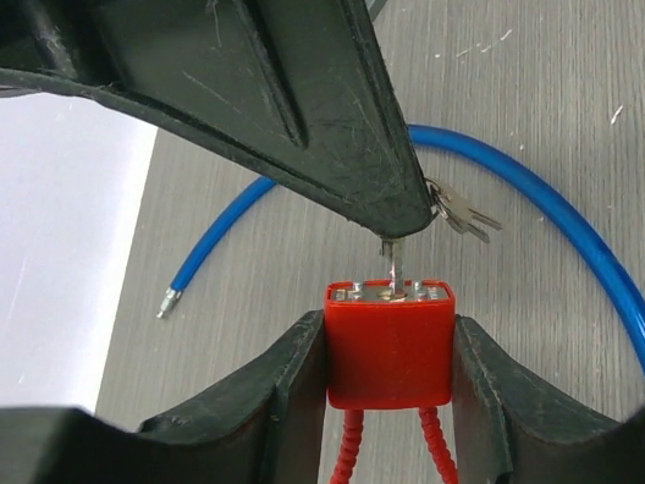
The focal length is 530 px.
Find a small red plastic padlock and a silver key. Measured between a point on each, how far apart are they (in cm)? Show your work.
Small red plastic padlock: at (387, 335), depth: about 13.2 cm
Silver key: at (456, 209), depth: about 14.2 cm
Gap in the image plane: about 3.7 cm
Depth gap = 14.2 - 13.2 = 1.0 cm
Straight-line distance = sqrt(gap in the image plane^2 + depth gap^2) = sqrt(3.7^2 + 1.0^2) = 3.8 cm
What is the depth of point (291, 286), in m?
0.386
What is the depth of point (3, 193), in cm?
53.0
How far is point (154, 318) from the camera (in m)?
0.511
